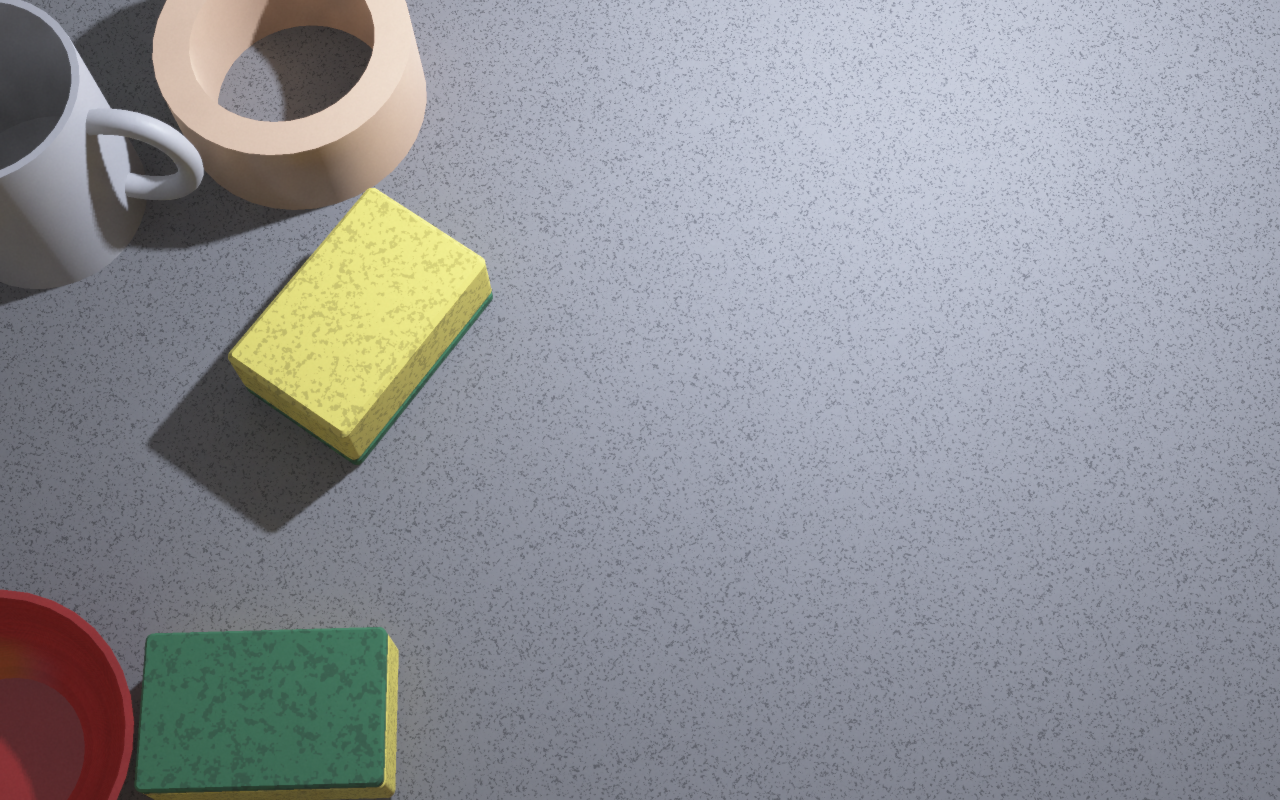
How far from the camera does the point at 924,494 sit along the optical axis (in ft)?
2.277

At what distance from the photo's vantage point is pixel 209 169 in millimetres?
738

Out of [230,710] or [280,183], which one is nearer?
[230,710]

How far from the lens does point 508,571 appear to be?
2.250ft

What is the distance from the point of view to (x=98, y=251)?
2.374 ft

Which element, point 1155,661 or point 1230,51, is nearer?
point 1155,661

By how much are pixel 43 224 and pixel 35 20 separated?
0.078 meters

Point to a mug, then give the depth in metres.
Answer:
(79, 163), 0.676 metres

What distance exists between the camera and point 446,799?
65.5cm

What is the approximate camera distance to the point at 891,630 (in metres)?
0.675

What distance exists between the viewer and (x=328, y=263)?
27.33 inches

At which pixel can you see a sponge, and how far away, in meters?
[268,715], 0.634 meters

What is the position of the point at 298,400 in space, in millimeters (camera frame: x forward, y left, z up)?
(674, 131, 0)

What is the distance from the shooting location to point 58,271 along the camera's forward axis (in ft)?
2.365

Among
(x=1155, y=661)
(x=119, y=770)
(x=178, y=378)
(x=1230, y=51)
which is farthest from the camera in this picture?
(x=1230, y=51)

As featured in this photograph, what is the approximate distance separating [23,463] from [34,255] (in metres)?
0.084

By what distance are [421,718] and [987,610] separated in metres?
0.221

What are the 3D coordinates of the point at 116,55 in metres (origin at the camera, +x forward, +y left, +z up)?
(0.772, 0.230, 0.151)

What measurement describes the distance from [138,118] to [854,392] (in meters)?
0.300
